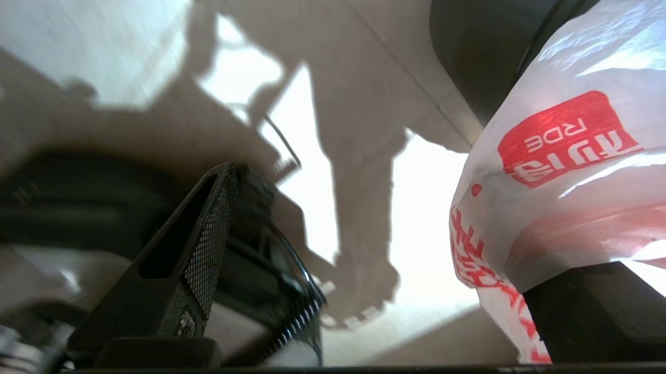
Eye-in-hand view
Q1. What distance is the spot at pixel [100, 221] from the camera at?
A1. ~285 millimeters

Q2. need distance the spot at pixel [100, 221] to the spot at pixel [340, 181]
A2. ~324 millimeters

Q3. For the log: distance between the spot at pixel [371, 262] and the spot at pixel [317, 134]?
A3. ~301 millimeters

